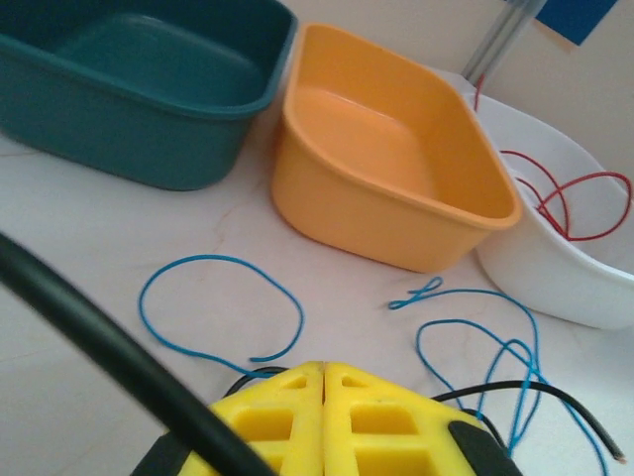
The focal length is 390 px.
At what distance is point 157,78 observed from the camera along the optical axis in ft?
0.996

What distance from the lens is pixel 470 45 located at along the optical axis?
0.687 metres

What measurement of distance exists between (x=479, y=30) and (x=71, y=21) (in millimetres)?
639

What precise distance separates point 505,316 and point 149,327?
0.230 meters

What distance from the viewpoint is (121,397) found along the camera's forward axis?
14.7 cm

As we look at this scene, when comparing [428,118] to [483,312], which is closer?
[483,312]

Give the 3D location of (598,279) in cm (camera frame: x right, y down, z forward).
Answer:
(17.8, 2.6, 24.4)

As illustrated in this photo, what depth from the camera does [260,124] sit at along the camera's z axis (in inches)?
12.53

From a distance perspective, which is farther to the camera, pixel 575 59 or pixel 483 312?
pixel 575 59

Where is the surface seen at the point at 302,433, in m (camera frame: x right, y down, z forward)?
(-0.002, 0.031, 0.061)

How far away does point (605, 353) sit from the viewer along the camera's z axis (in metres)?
0.287

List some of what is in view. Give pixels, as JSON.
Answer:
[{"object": "blue cables", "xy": [213, 257]}, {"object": "black cable", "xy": [548, 389]}]

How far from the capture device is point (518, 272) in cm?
26.8

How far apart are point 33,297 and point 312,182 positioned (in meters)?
0.175

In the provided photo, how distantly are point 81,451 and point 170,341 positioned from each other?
4.9 cm

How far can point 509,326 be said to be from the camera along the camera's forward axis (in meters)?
0.265

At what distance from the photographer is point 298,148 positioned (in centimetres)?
20.7

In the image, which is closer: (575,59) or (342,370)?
(342,370)
